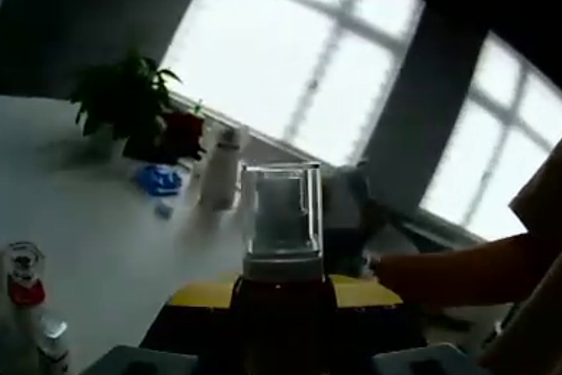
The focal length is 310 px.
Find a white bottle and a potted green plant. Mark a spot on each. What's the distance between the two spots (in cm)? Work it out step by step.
White bottle: pixel (220, 180), depth ≈ 89.7 cm
Potted green plant: pixel (122, 98), depth ≈ 87.0 cm
Offset in the image plane ≈ 40.1 cm
Depth offset = 89.7 − 87.0 = 2.7 cm
Distance = √(offset in the image plane² + depth offset²) = √(40.1² + 2.7²) = 40.2 cm
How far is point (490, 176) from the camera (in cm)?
222.8
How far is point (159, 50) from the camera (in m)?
2.24
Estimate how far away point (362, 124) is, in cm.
229.7
